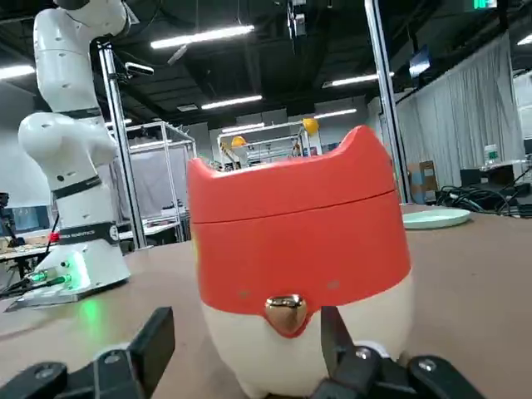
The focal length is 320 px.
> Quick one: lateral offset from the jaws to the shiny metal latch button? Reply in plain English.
Roughly 20 mm right for the shiny metal latch button.
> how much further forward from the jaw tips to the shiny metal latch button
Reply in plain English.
Still 33 mm.
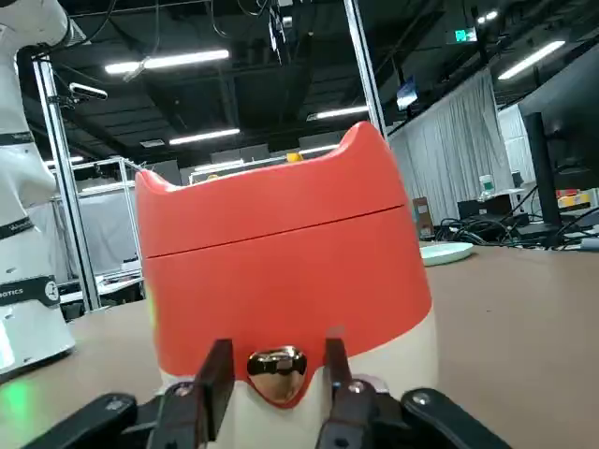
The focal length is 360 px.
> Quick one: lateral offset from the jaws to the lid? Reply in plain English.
Roughly 6 mm left for the lid.
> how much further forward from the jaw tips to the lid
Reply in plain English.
Still 11 mm.
